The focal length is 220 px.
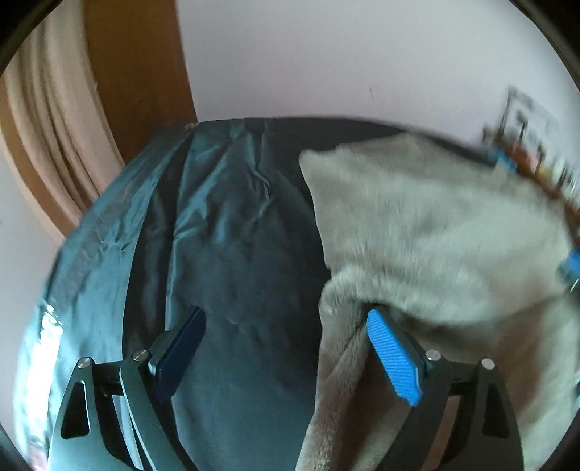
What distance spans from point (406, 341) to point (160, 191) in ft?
0.964

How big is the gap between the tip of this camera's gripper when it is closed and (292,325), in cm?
3.0

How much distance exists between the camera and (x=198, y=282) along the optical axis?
0.573 ft

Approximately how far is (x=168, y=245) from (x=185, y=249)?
0.074 feet

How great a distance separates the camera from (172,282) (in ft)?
0.573

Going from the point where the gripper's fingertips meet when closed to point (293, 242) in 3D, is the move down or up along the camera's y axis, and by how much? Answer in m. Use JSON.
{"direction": "up", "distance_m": 0.041}

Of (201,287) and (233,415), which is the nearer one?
(233,415)

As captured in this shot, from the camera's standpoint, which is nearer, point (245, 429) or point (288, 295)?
point (245, 429)

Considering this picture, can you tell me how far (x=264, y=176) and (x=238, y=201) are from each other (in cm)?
4.7

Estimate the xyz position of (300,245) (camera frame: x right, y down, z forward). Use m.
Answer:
(0.013, -0.003, 0.193)

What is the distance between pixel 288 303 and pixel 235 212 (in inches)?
4.23

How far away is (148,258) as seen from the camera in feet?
0.613

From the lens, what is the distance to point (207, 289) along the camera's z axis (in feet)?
0.561

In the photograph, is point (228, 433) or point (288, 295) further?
point (288, 295)

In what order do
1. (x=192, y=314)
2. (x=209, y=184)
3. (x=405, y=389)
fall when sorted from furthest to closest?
1. (x=209, y=184)
2. (x=192, y=314)
3. (x=405, y=389)

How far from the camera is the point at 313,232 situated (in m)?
0.202

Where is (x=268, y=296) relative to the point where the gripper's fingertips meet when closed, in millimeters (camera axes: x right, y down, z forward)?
(-12, 1, 35)

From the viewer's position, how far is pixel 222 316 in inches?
6.21

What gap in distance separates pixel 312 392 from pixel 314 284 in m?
0.082

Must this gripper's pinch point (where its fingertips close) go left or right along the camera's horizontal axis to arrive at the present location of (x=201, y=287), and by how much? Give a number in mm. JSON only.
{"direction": "left", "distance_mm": 68}

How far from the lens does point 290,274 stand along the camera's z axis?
0.177m

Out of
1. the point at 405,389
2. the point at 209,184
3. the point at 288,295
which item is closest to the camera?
the point at 405,389

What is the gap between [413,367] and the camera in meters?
0.061

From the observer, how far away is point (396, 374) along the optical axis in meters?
0.071

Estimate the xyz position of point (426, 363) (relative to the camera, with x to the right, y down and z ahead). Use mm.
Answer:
(53, 42, 63)

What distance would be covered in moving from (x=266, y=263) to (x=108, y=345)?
0.581 ft

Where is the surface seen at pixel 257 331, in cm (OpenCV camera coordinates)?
(-2.0, 5.8, 15.1)
